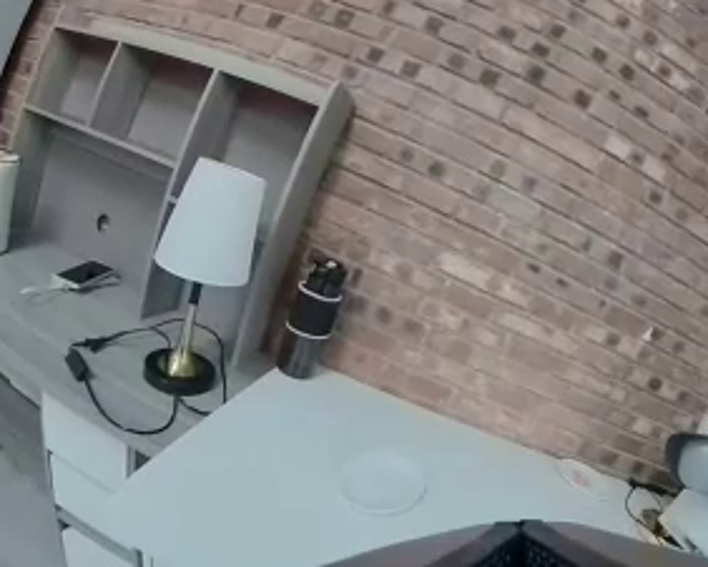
**Question:** Between the spot at pixel (543, 254) and the dish at (387, 477), which is nearer the lens?
**Answer:** Closer: the dish at (387, 477)

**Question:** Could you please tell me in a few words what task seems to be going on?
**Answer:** Unclear; nothing is visibly being handled

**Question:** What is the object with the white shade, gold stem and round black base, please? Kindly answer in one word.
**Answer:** Lamp

**Question:** Report the depth value at the spot at pixel (264, 312). Give it in metres.
**Answer:** Estimated at 0.896 m.

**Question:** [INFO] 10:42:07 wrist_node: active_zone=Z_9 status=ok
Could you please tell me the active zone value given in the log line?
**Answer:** Z_9

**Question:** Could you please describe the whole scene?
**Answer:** A grey desk with open shelves stands against a brick wall, holding a table lamp, its black cord and a phone. Next to it is a pale table with a round white plate, a dark cylindrical container near the wall and a few items at the right edge. The view is tilted, and part of a gripper shows at the bottom.

